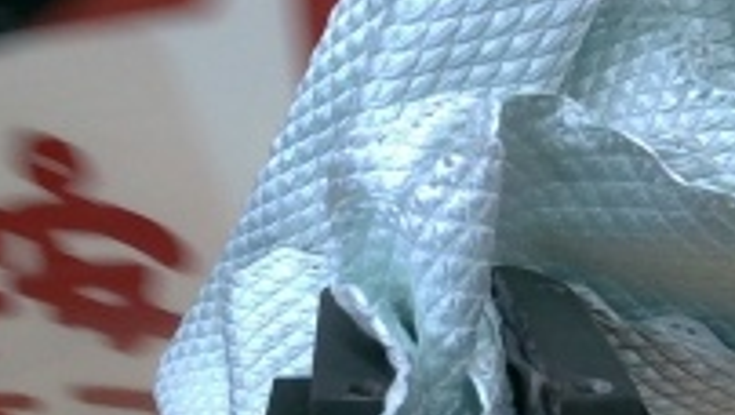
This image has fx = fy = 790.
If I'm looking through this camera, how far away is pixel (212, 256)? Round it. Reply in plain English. The distance from the camera to pixel (212, 256) is 16 centimetres.
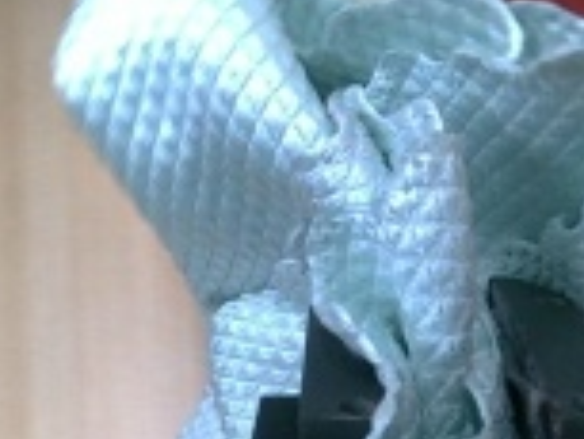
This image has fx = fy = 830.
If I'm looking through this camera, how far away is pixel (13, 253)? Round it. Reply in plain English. The distance from the camera to pixel (13, 253) is 20 centimetres.
